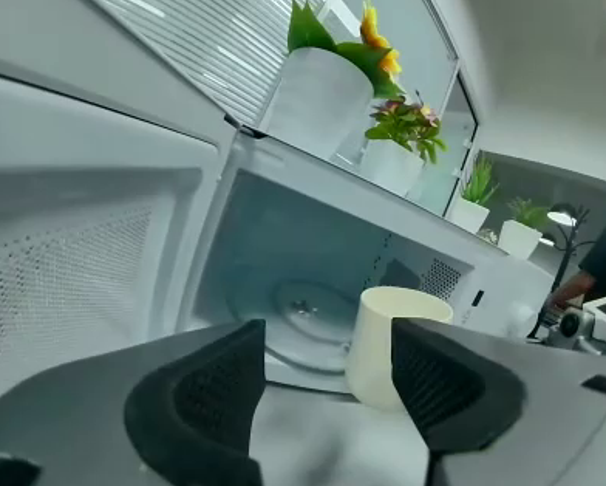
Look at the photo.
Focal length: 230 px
the spot at pixel (340, 390) compared to the spot at pixel (164, 328), nearer ... spot at pixel (164, 328)
depth separation the spot at pixel (398, 341) to the spot at pixel (317, 146) (inches) ... 5.3
the spot at pixel (523, 277) to the spot at pixel (391, 70) straight line (inches) ... 11.5
